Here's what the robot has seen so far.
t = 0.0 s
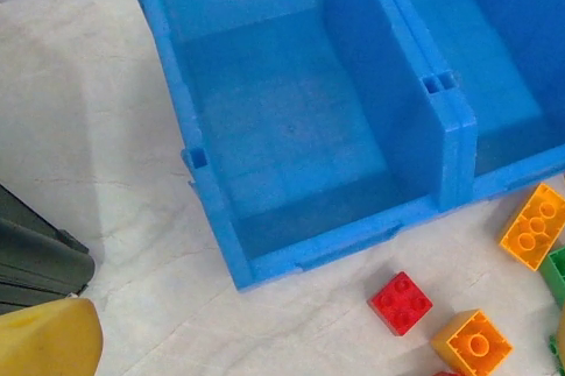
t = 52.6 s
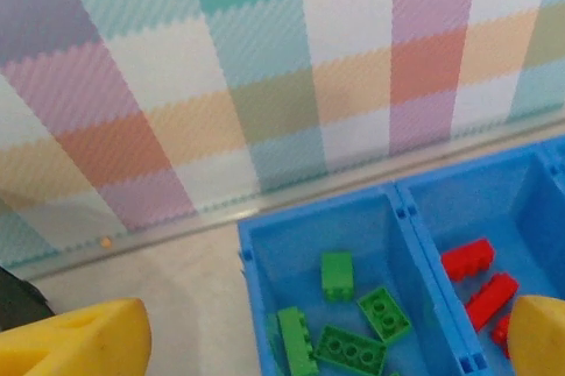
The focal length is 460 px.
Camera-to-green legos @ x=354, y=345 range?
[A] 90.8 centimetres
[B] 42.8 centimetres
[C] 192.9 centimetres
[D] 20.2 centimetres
[B]
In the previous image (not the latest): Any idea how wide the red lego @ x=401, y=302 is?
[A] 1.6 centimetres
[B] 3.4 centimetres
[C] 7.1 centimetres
[B]
